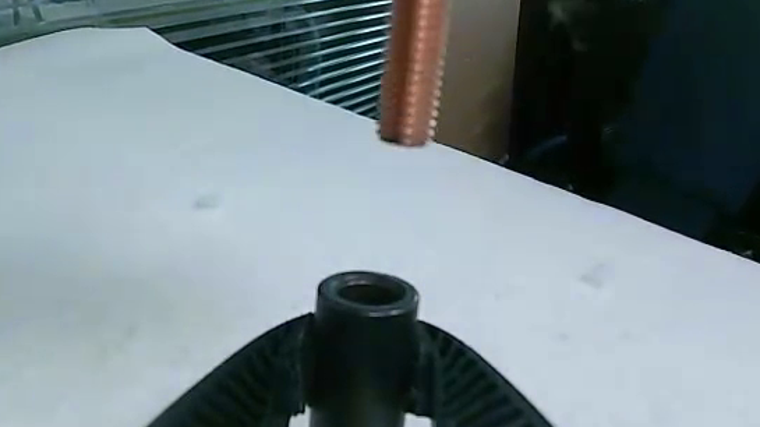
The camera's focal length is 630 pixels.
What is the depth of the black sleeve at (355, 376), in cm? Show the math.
Physical span ~ 2.2 cm
Endpoints: (303, 370), (415, 383)
Span in pixels = sqrt((415 - 303)**2 + (383 - 370)**2) = 113 px
Depth = focal length * physical span / span in pixels = 630 * 2.2 / 113 = 12.3 cm
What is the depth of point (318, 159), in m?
0.47
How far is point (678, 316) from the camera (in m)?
0.35
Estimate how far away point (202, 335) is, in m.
0.30
